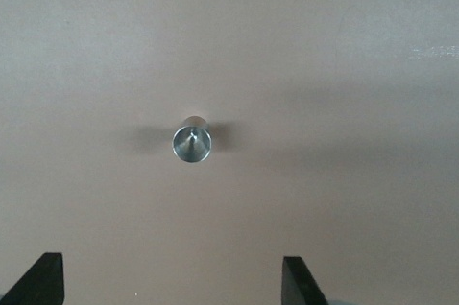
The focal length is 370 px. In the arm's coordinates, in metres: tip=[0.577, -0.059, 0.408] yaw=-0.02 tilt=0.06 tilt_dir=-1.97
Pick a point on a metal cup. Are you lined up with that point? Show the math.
Metal cup: at (193, 142)
Going straight down, the gripper lands at: (194, 147)
Error right in the picture ≈ -0.001 m
Error up in the picture ≈ 0.006 m
Picture right, in the arm's axes = (cos(yaw), sin(yaw)) = (cos(-0.02), sin(-0.02)) = (1.000, -0.020)
Picture up, in the arm's axes = (-sin(yaw), cos(yaw)) = (0.020, 1.000)
Move = error right × picture right + error up × picture up = -0.001 × (1.000, -0.020) + 0.006 × (0.020, 1.000) = (-0.001, 0.006) m
Target = tip + move = (0.577, -0.059) + (-0.001, 0.006) = (0.576, -0.053) m
Length of the move = √((-0.001)² + 0.006²) = 0.006 m
Lined up (within 0.02 m)? 0.006 < 0.02, so yes
